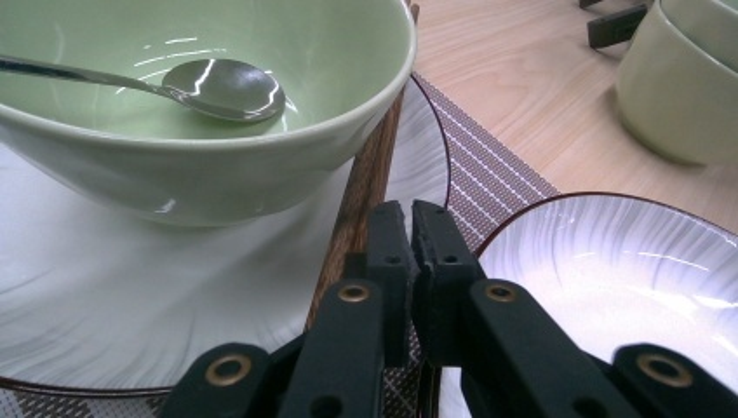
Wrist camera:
Q: what's the real distance pixel [651, 112] to pixel [517, 86]
(Unit: m) Answer in JSON.
A: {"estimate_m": 0.08}
Q: Could you estimate how far pixel [281, 117] is from the camera? (Unit: m) Answer in JSON.
A: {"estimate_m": 0.16}
Q: Pixel [617, 143] and pixel [514, 387]: which is further from the camera? Answer in JSON.
A: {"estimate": "pixel [617, 143]"}
Q: Which of pixel [206, 84] or pixel [517, 86] is the shorter distance from the camera? Answer in JSON.
A: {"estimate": "pixel [206, 84]"}
Q: Of the two, pixel [395, 262] and pixel [651, 112], which one is farther back? Answer in JSON.
A: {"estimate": "pixel [651, 112]"}
Q: What is the distance between pixel [617, 143] and pixel [281, 117], measured point to point? (Unit: m) Answer in JSON.
A: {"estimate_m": 0.22}
Q: Compute the norm of the vector from pixel [206, 84] to pixel [395, 262]. (Unit: m) Answer in JSON.
A: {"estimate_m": 0.11}
